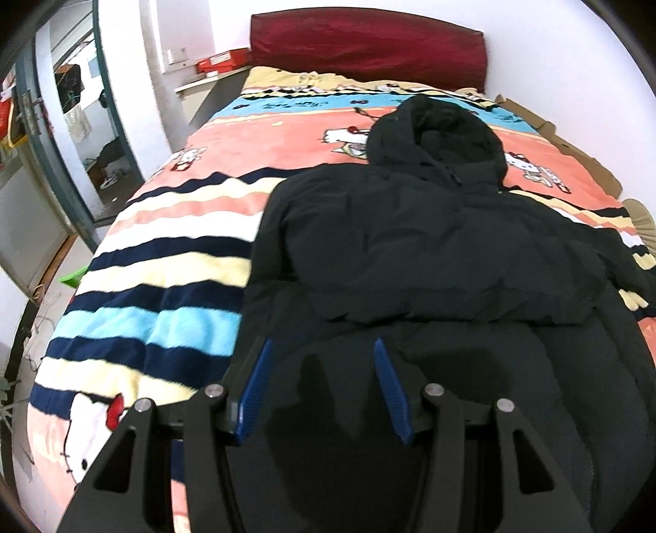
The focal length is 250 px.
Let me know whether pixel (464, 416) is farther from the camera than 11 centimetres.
no
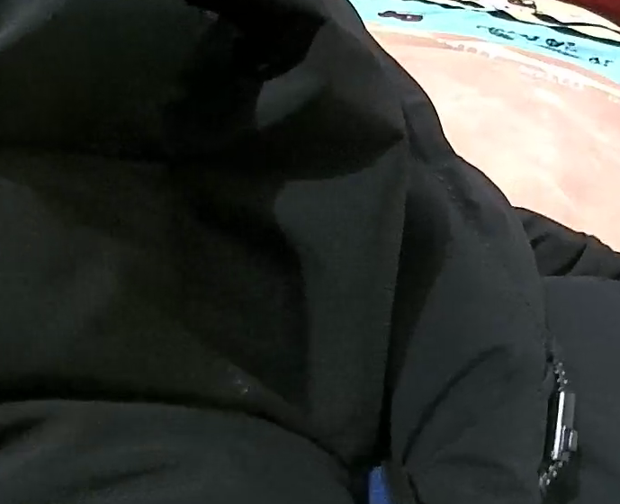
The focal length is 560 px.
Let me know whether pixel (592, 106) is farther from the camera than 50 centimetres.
yes
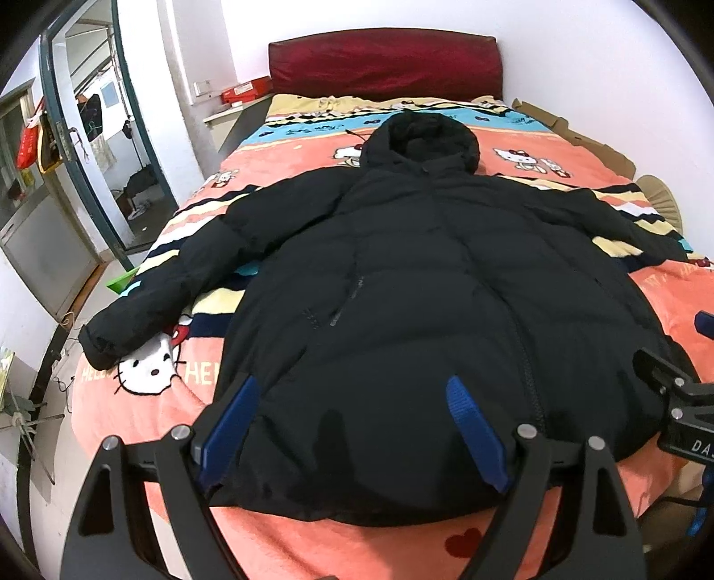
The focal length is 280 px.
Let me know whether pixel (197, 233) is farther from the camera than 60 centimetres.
no
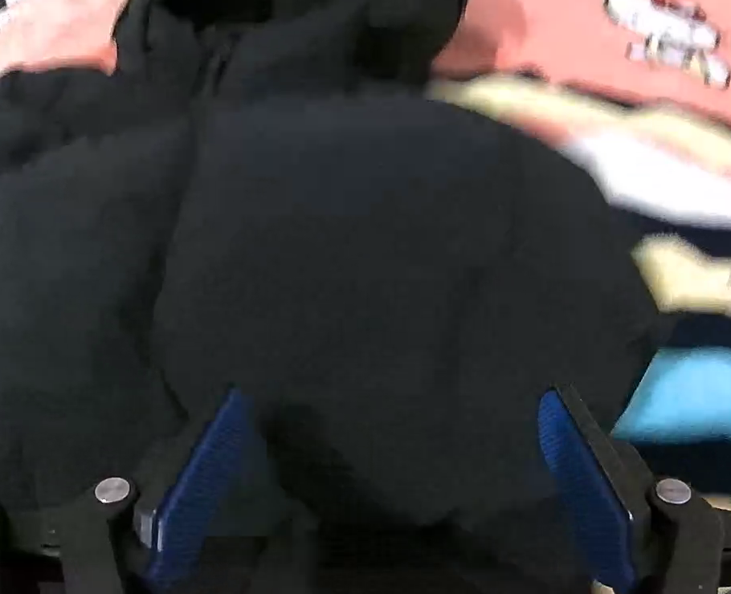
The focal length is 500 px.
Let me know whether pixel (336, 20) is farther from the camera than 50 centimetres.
no
